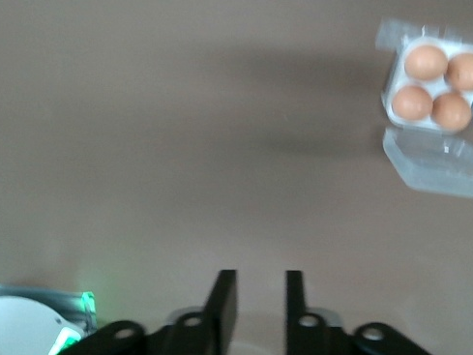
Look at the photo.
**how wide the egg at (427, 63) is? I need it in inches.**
1.7 in.

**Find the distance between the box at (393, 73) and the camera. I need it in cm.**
43.7 cm.

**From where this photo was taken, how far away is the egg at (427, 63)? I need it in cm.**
39.0 cm.

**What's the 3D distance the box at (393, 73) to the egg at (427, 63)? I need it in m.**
0.052 m.

